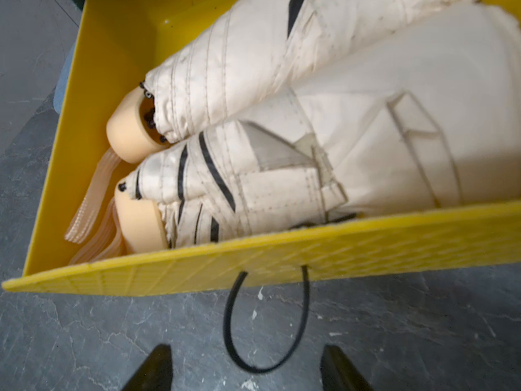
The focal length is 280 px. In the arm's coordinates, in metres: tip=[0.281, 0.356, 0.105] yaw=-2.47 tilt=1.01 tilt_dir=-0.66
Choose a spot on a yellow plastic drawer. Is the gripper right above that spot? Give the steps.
Yellow plastic drawer: at (129, 45)
Where the gripper would land: (311, 360)
Error right in the image ≈ -0.081 m
Error up in the image ≈ 0.167 m
Image right, in the arm's axes = (cos(yaw), sin(yaw)) = (cos(-2.47), sin(-2.47)) = (-0.783, -0.622)
Image up, in the arm's axes = (-sin(yaw), cos(yaw)) = (0.622, -0.783)
Move = error right × image right + error up × image up = -0.081 × (-0.783, -0.622) + 0.167 × (0.622, -0.783) = (0.167, -0.080) m
New position = tip + move = (0.281, 0.356) + (0.167, -0.080) = (0.448, 0.276) m
Length of the move = √(0.167² + (-0.080)²) = 0.185 m
Lined up (within 0.02 m)? 0.185 ≥ 0.02, so no
